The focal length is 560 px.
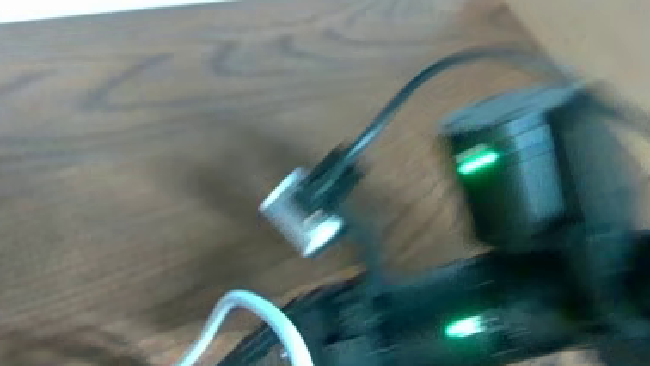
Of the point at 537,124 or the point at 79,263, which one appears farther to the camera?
the point at 79,263

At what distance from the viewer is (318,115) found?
60.0 cm

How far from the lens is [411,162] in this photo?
0.62m

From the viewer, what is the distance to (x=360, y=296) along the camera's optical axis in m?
0.27

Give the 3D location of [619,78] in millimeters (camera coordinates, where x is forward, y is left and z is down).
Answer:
(824, -429, -152)

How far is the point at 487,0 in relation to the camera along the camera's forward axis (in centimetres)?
90.2

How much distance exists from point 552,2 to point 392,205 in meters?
0.50

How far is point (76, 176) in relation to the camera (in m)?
0.45

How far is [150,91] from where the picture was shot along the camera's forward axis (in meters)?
0.52

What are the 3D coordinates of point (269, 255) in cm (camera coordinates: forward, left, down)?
(48.1, 4.8, 6.3)

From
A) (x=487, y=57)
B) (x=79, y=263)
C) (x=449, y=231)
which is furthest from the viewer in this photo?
(x=487, y=57)

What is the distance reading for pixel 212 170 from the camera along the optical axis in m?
0.50

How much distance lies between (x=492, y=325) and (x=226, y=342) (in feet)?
0.77

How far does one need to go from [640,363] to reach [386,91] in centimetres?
49.1

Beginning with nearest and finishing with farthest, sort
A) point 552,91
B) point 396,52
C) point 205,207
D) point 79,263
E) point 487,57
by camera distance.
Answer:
1. point 552,91
2. point 79,263
3. point 205,207
4. point 396,52
5. point 487,57

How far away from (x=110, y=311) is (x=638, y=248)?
0.34 meters

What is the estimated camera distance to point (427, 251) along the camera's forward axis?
56.1 cm

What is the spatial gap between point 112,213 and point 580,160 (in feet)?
1.15

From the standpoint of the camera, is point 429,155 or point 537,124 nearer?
point 537,124

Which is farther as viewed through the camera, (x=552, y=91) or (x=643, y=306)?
(x=552, y=91)

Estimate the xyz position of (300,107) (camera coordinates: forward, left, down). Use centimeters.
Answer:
(59.5, 2.6, -7.9)

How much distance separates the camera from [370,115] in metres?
0.64

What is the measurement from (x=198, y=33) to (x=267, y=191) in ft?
0.65
